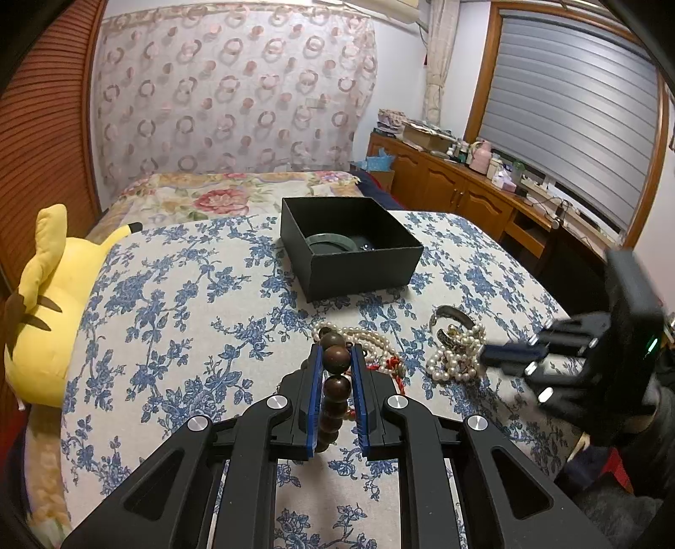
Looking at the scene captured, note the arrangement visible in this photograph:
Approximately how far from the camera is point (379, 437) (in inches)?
2.63

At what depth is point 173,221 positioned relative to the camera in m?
0.83

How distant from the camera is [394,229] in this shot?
0.31 metres

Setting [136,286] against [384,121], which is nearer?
[136,286]

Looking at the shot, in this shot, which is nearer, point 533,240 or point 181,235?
point 181,235

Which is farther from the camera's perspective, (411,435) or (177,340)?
(177,340)

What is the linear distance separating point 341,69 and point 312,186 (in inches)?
50.60

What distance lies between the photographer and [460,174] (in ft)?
4.58

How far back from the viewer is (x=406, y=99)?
75.51 inches

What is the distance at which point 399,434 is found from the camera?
0.07 m

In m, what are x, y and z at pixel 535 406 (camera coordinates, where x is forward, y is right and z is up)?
(0.193, 0.209, -0.126)

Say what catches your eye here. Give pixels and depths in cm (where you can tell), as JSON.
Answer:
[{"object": "wooden cabinet", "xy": [461, 186], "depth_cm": 141.1}, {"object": "brown wooden bead bracelet", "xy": [336, 382]}, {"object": "black open box", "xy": [352, 247]}, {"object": "silver bangle", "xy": [451, 315]}, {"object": "blue floral cloth", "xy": [177, 304], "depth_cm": 22.3}, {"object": "bed", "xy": [220, 190], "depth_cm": 111.1}]

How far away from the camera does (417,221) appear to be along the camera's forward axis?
0.46 m

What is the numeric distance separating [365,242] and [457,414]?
252mm

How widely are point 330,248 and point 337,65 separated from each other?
2.11m

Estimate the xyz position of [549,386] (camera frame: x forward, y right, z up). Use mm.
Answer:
(133, 156, -72)

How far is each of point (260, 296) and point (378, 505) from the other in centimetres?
21.3

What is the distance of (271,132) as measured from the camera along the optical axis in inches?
69.30
